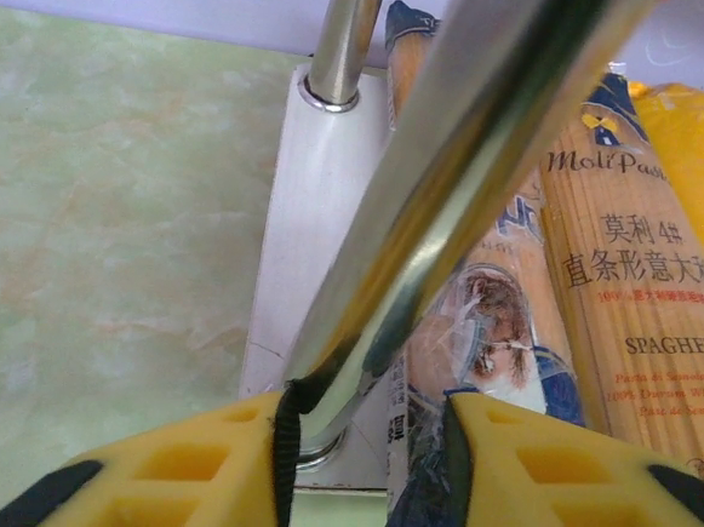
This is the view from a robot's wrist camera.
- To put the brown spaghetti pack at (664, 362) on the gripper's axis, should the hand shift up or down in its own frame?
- down
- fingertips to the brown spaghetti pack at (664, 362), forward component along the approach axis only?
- 5.4 centimetres
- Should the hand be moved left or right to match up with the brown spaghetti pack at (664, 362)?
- right
